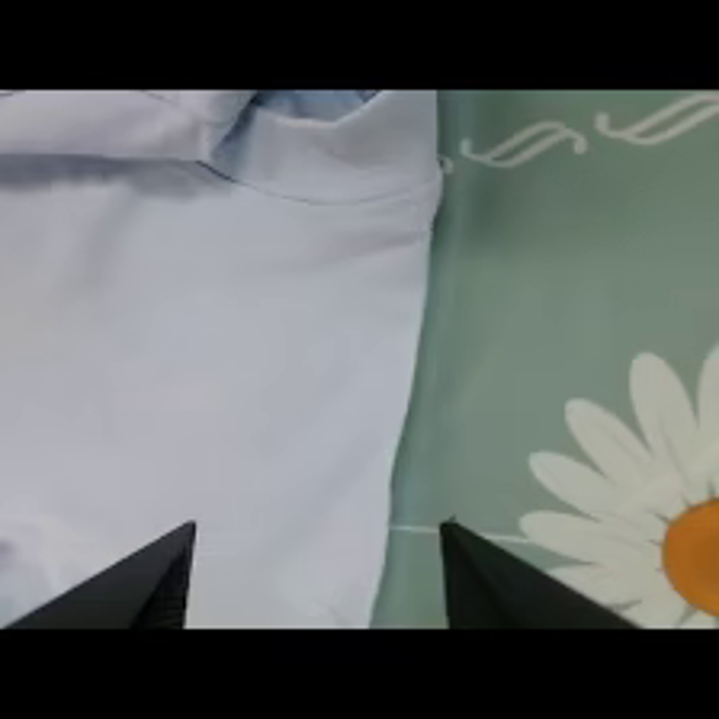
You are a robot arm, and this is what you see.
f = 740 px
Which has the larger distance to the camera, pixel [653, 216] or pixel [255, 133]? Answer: pixel [255, 133]
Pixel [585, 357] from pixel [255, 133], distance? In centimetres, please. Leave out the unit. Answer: 12.8
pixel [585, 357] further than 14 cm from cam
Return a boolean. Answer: True
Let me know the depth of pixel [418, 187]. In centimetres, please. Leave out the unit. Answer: 22.5
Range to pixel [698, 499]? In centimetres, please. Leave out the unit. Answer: 21.8
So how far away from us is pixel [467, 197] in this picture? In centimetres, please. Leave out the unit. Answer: 21.9
